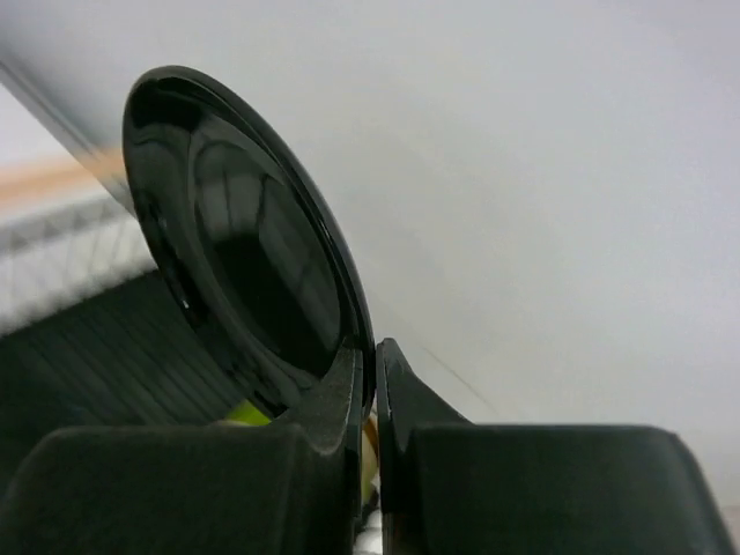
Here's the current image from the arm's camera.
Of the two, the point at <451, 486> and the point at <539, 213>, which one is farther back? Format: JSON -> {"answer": "point at <539, 213>"}
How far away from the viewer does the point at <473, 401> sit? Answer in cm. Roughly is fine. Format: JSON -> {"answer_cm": 61}
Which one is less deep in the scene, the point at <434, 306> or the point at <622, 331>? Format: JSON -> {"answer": "point at <622, 331>"}
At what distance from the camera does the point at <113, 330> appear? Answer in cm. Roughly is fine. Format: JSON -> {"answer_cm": 52}
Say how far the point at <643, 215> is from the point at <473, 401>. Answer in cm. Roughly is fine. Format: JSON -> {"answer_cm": 32}
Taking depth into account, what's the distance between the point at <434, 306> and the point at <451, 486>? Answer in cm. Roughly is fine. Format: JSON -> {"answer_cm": 55}
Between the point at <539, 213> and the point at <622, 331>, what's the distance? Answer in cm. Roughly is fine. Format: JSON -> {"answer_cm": 16}
